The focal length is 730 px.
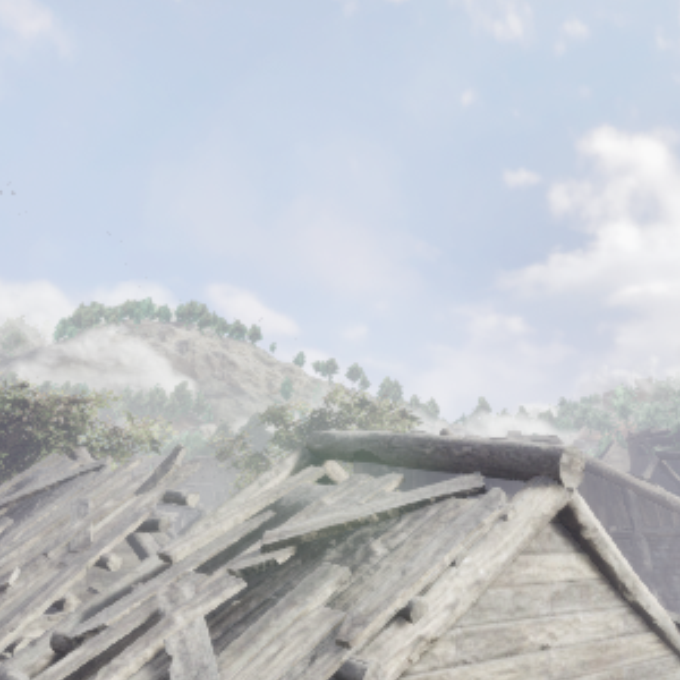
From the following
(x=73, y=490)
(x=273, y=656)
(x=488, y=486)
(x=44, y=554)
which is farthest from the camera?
(x=488, y=486)

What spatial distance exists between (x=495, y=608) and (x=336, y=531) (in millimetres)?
1877

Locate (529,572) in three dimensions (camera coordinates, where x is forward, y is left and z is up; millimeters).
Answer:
(8085, -2038, -2364)

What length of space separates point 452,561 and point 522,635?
1.34 meters

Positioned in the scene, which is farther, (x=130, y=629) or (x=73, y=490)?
(x=73, y=490)

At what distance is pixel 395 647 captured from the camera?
671 cm

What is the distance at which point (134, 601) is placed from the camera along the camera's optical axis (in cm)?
885

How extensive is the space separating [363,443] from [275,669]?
15.1ft

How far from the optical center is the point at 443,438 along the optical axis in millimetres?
9746

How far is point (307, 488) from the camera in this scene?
1045 centimetres

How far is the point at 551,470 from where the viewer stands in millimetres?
8166

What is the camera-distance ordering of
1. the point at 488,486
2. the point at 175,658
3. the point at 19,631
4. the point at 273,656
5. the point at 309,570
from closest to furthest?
the point at 273,656
the point at 175,658
the point at 309,570
the point at 19,631
the point at 488,486

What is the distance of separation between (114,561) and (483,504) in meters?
6.62

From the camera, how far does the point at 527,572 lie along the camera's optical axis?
806cm

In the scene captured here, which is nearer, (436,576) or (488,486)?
(436,576)

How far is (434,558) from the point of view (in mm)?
7344

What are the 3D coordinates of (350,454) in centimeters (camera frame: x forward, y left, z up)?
(1126, -23, -161)

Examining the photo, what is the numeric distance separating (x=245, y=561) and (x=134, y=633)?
3.98ft

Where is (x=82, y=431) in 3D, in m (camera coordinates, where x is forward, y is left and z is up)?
(24.95, 7.92, -2.68)

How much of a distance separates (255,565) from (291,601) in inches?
44.3

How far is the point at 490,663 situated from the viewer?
762cm

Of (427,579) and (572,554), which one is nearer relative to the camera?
(427,579)

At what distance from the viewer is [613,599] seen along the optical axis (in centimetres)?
907
